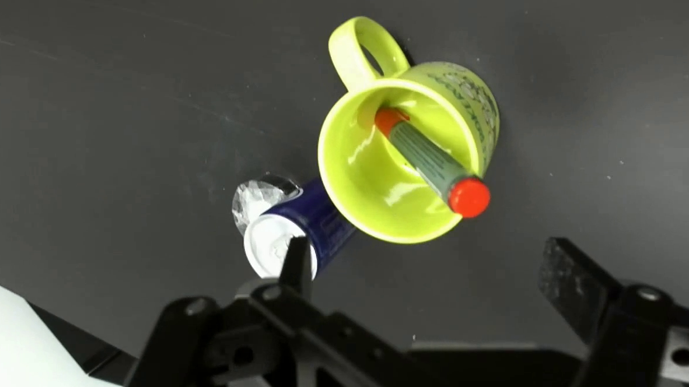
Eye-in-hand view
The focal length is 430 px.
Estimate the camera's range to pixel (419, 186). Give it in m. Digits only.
0.269

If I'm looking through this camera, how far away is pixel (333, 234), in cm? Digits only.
27.0

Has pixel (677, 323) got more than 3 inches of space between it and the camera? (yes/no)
yes

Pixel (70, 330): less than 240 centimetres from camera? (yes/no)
yes

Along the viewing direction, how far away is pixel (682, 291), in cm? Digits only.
26.8

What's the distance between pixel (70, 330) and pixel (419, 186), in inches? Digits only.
41.1

